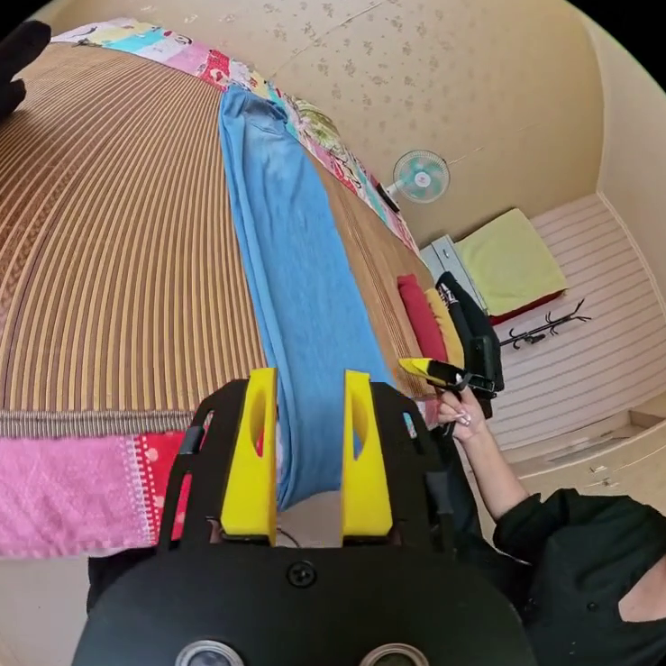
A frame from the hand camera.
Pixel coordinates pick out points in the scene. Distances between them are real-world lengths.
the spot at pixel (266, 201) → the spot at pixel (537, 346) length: 2.84 m
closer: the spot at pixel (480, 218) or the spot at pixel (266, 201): The spot at pixel (266, 201)
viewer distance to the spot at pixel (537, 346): 2.16 m
